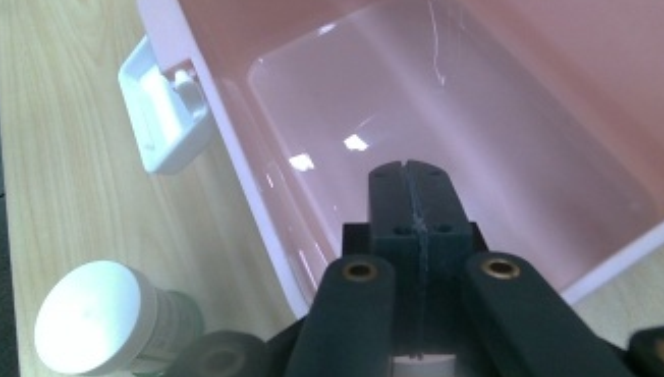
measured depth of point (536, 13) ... 22.2 centimetres
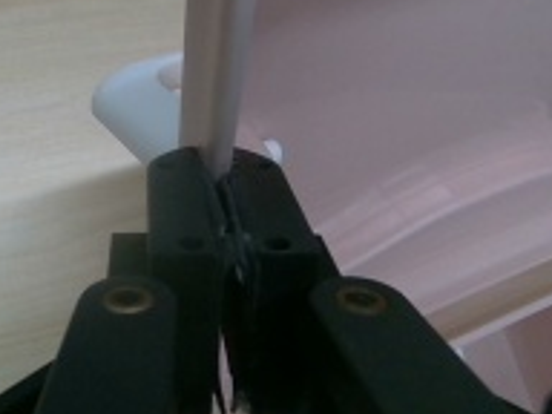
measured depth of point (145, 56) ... 31.3 centimetres
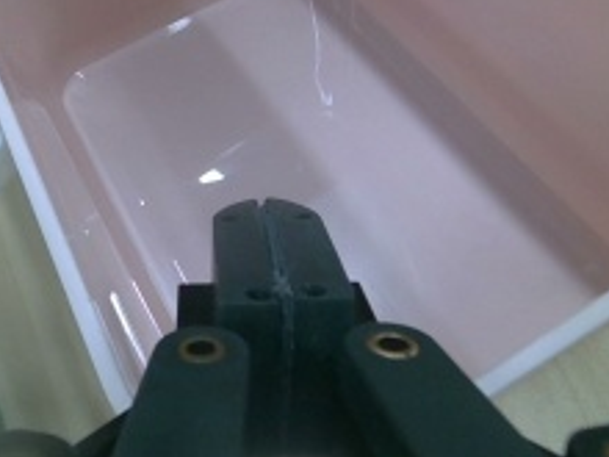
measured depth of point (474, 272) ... 22.3 centimetres
